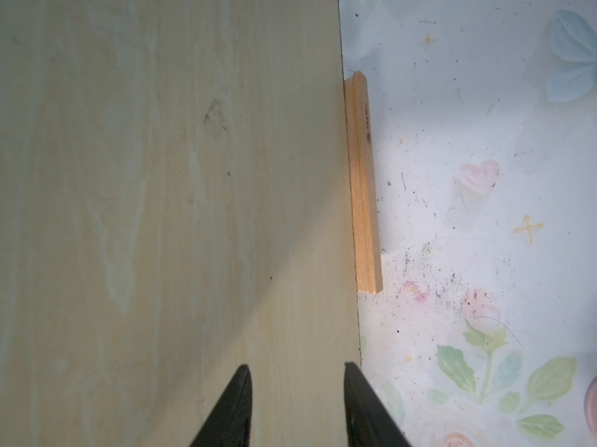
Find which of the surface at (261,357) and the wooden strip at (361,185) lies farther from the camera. The wooden strip at (361,185).
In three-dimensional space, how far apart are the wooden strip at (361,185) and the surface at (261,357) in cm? 16.7 centimeters.
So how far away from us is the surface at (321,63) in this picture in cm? 21.7 centimeters.
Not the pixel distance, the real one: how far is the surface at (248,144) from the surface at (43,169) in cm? 8.7 centimeters.
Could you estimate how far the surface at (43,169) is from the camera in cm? 7.2 centimeters.
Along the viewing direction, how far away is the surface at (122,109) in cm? 9.0 centimeters.
